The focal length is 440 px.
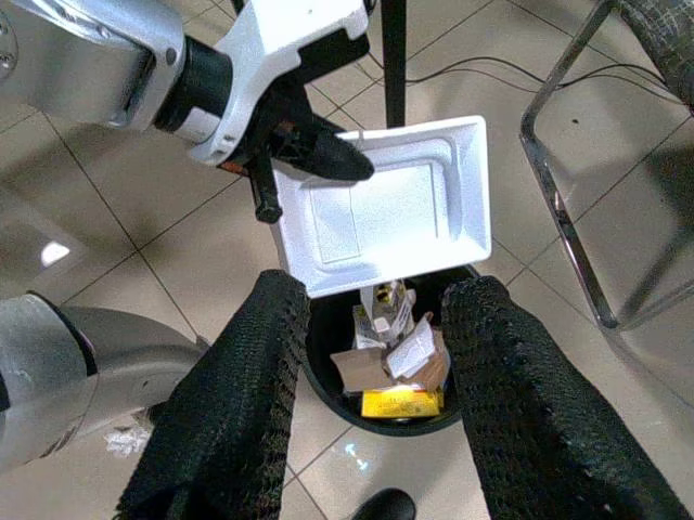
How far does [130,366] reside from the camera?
0.306m

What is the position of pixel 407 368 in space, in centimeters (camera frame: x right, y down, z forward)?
(7.5, 14.0, 53.6)

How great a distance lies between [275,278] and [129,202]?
944 millimetres

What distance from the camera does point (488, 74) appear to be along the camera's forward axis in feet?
3.051

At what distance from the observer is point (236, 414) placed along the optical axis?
60 millimetres

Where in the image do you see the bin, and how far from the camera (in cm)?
(381, 424), 50.7 cm

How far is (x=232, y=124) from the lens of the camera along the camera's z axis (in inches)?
7.90

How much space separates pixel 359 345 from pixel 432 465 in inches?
9.33

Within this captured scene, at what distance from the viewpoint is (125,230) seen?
0.897m

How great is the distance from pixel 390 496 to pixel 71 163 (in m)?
0.946

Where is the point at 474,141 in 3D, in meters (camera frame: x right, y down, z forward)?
(0.085, -0.074, 0.288)

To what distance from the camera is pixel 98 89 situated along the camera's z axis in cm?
17.6

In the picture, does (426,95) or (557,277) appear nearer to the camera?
(557,277)

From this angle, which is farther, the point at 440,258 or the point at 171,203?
the point at 171,203

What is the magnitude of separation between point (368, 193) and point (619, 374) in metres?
0.603

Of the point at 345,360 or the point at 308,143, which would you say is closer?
the point at 308,143

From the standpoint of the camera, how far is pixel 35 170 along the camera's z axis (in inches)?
38.91

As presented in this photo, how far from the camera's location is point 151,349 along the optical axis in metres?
0.332
